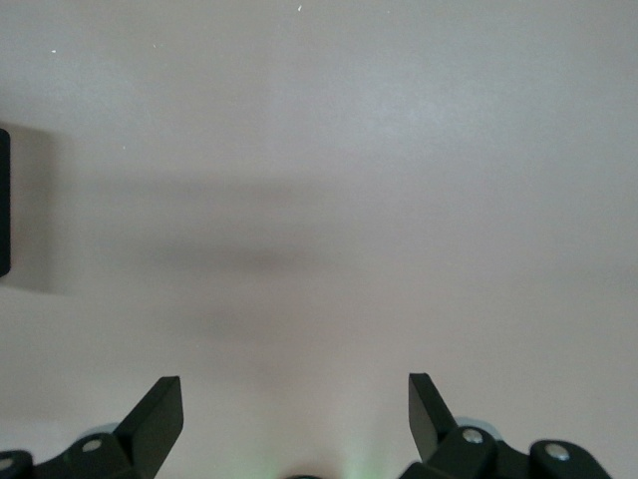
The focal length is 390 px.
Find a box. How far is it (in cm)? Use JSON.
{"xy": [5, 200], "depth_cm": 56.0}
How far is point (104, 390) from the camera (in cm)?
65.7
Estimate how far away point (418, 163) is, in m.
0.542
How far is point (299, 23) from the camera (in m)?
0.504
